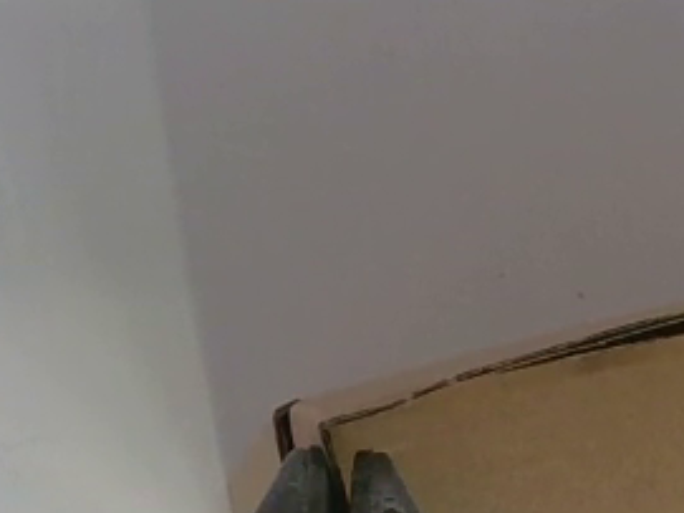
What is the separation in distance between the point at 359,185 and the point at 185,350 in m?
0.066

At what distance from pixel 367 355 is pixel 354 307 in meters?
0.014

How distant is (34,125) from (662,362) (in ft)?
0.616

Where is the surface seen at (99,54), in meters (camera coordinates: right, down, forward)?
(-0.064, -0.053, 0.294)

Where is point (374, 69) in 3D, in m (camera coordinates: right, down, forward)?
(0.009, -0.051, 0.307)

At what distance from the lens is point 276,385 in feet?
0.952

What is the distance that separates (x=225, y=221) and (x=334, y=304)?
37 mm

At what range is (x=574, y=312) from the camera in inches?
12.11

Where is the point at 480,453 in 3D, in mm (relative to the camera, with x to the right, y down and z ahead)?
(20, 29, 156)

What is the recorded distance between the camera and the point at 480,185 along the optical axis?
0.308m

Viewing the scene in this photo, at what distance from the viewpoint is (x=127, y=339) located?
0.934ft

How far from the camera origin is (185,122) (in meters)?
0.296

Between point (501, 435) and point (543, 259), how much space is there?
15.7cm

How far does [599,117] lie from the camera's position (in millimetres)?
317

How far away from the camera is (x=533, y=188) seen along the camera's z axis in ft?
1.019

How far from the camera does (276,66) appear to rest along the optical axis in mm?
302

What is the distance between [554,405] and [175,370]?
0.487 ft

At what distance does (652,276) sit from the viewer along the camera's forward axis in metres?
0.313
